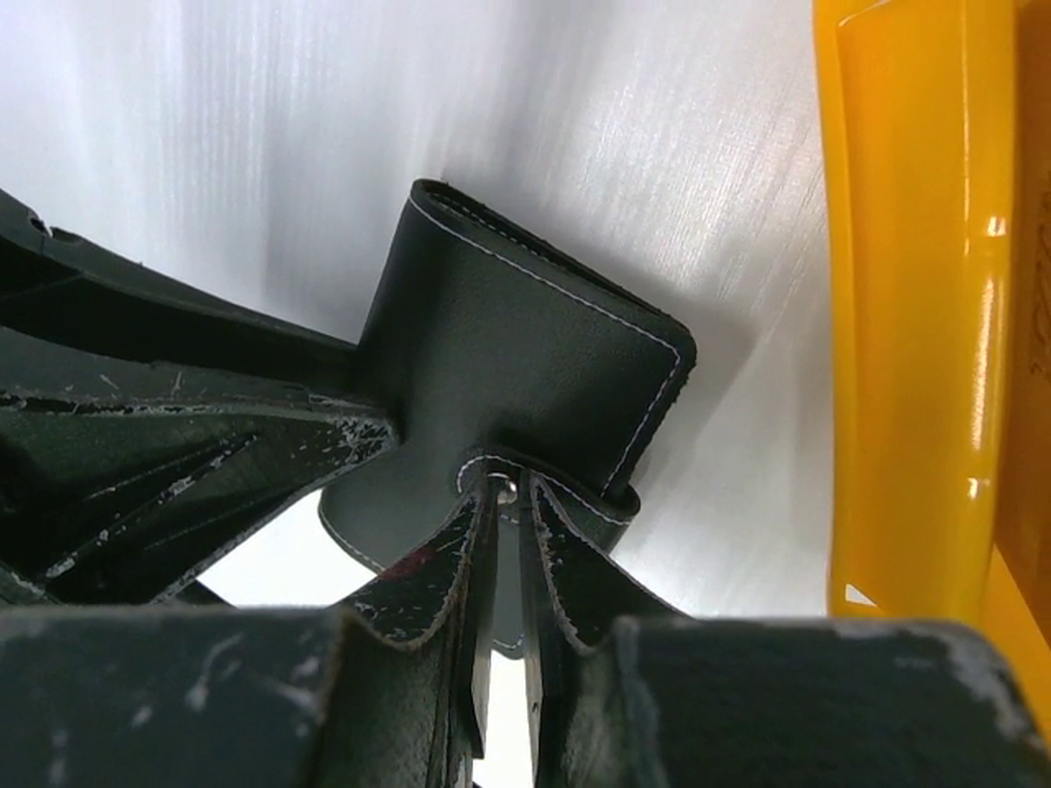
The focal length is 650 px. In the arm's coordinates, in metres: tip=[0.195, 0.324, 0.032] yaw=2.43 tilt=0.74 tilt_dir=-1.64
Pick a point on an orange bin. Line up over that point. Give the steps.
Orange bin: at (936, 86)
Where the gripper would land: (551, 454)
Gap right in the picture ≈ 0.070 m
Gap up in the picture ≈ 0.078 m
Picture right, in the arm's axes = (cos(yaw), sin(yaw)) = (cos(2.43), sin(2.43)) = (-0.757, 0.653)
Picture up, in the arm's axes = (-sin(yaw), cos(yaw)) = (-0.653, -0.757)
Move = gap right × picture right + gap up × picture up = 0.070 × (-0.757, 0.653) + 0.078 × (-0.653, -0.757) = (-0.104, -0.013) m
New position = tip + move = (0.195, 0.324) + (-0.104, -0.013) = (0.091, 0.311) m
Distance to move = √((-0.104)² + (-0.013)²) = 0.105 m
Lined up already (within 0.02 m)? 0.105 ≥ 0.02, so no
